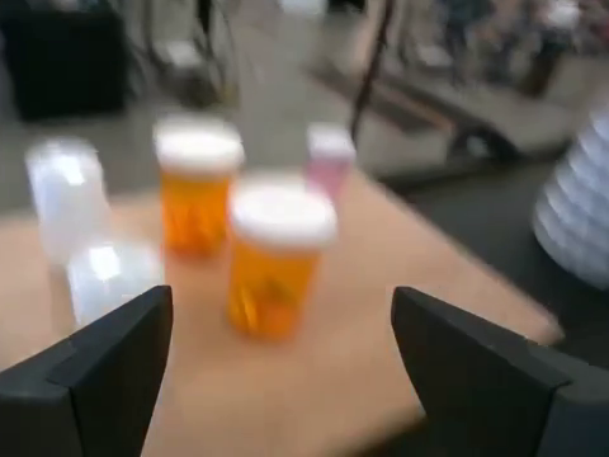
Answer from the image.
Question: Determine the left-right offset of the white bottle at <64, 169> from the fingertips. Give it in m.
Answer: That's 0.096 m to the left.

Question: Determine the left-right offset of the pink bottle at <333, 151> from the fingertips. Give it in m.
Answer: That's 0.040 m to the right.

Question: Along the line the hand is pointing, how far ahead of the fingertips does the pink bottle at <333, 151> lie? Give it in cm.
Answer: That'd be 14.6 cm.

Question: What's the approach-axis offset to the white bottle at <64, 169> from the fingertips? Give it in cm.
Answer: About 9.2 cm along the axis.

